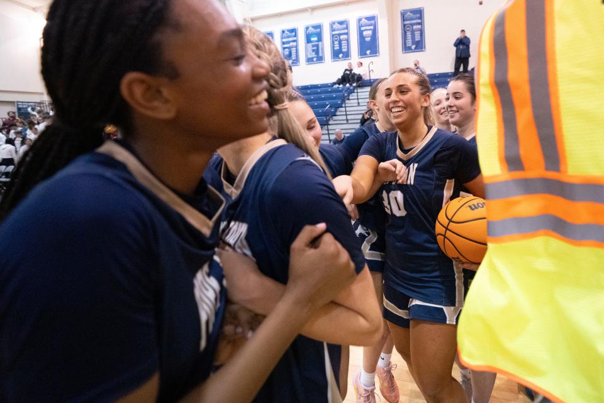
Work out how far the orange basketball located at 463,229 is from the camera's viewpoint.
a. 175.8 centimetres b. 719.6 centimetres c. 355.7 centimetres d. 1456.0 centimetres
a
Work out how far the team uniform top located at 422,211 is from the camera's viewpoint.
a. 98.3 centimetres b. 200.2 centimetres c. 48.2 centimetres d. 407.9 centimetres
b
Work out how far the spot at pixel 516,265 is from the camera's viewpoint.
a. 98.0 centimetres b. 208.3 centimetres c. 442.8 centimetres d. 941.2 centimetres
a
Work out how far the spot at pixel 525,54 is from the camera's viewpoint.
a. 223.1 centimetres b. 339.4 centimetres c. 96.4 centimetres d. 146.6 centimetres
c
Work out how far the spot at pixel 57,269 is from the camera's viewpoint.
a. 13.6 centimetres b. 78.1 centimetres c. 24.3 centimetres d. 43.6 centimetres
b
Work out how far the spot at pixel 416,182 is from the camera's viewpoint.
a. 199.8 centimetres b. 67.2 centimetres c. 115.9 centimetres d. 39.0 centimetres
a
